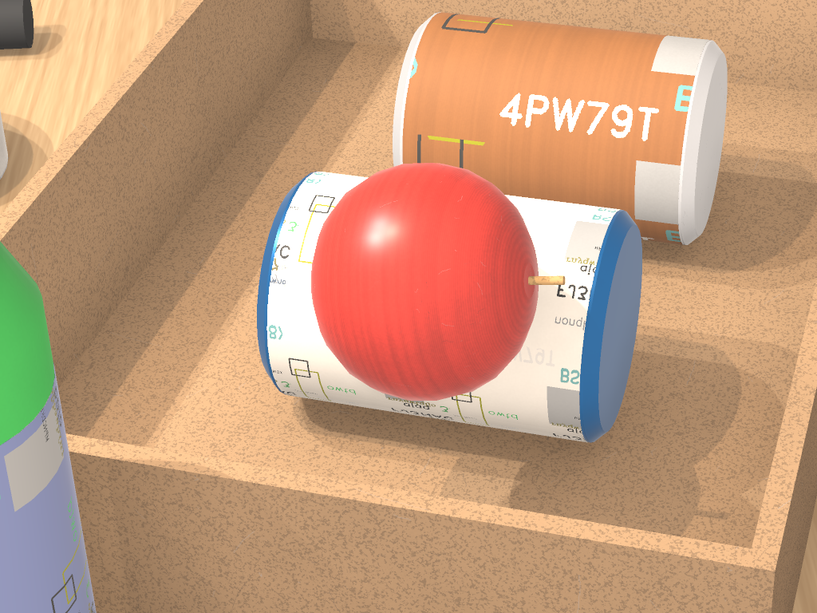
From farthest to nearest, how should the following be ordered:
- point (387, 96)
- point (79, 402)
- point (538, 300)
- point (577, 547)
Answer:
point (387, 96) > point (79, 402) > point (538, 300) > point (577, 547)

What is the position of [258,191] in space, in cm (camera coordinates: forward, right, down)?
(78.5, -5.8, -4.5)

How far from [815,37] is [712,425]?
0.231 m

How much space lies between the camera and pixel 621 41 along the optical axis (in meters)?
0.717

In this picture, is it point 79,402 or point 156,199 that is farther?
point 156,199

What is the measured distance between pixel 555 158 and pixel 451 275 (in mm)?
171

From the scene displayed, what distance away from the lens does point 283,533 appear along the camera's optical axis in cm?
53.4

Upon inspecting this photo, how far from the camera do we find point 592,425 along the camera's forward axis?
62.2cm

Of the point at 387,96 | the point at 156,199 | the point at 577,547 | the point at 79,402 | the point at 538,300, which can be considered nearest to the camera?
the point at 577,547

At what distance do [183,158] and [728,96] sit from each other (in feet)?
0.750

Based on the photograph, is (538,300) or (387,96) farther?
(387,96)

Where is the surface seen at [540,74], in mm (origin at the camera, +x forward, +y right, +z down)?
(710, 46, -81)

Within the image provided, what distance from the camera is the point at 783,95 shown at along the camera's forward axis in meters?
0.832

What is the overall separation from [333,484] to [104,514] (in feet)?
0.225

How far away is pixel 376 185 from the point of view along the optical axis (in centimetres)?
56.5

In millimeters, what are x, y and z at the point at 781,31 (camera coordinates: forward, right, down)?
(822, 152, -112)

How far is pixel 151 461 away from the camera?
0.536m

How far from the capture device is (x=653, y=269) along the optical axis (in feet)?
2.396

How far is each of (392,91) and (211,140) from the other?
0.309 feet

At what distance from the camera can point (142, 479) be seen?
21.19 inches

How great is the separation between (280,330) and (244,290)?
10.0 centimetres

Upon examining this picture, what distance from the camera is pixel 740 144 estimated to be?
0.800 meters

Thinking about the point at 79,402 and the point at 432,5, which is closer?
the point at 79,402
